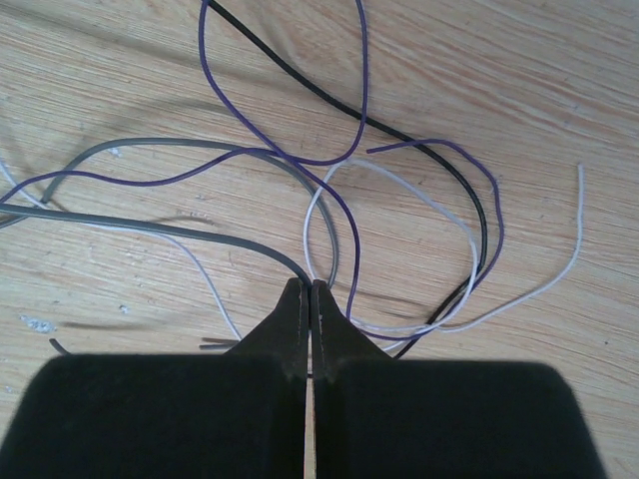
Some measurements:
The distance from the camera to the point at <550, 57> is 16.3 centimeters.
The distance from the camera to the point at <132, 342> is 20.8 centimeters.
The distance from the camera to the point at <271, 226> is 18.6 centimeters.
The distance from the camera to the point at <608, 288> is 21.7 centimeters.
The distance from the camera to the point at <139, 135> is 16.4 centimeters.
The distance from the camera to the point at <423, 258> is 20.0 centimeters.
